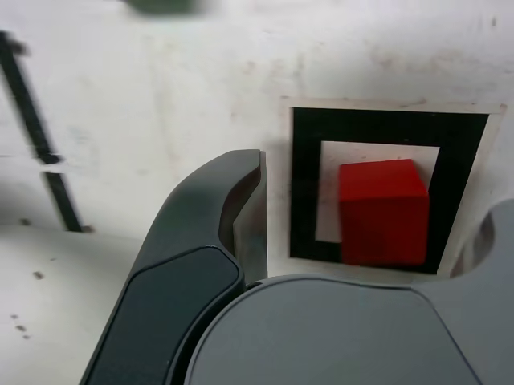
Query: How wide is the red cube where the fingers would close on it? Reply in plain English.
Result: The red cube: about 38 mm.
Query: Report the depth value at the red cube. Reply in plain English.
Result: Around 142 mm.
